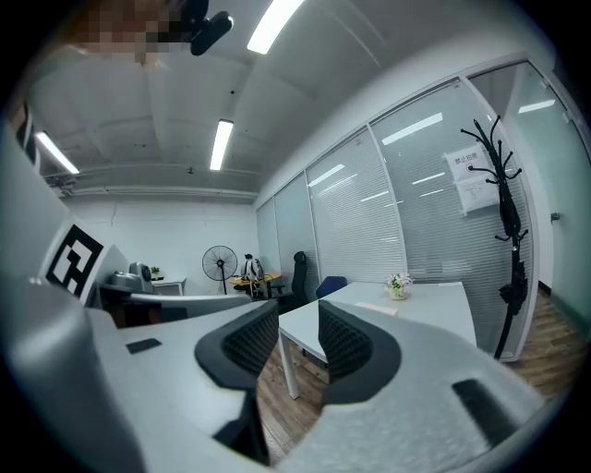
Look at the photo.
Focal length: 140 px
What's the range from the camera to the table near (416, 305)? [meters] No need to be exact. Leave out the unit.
0.59
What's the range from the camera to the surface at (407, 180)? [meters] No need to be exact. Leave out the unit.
0.94
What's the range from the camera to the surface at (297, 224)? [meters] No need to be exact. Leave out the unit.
2.20
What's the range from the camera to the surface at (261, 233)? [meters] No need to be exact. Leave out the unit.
3.45
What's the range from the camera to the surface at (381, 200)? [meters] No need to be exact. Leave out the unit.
1.14
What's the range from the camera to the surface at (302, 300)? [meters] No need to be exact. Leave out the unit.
1.72
